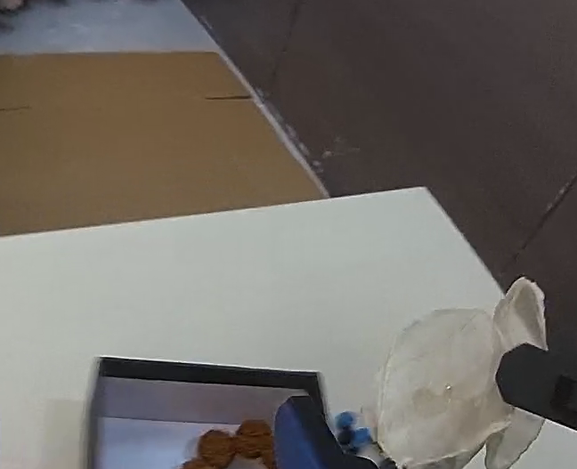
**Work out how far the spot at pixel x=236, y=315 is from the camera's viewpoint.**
332 millimetres

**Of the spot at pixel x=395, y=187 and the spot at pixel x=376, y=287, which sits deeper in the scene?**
The spot at pixel x=395, y=187

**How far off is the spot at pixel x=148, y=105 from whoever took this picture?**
1222 millimetres

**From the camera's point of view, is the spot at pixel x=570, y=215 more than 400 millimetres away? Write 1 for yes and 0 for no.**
1

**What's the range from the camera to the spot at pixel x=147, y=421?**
260 millimetres

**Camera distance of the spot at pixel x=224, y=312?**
330 millimetres

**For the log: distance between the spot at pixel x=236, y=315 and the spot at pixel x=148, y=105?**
999 millimetres

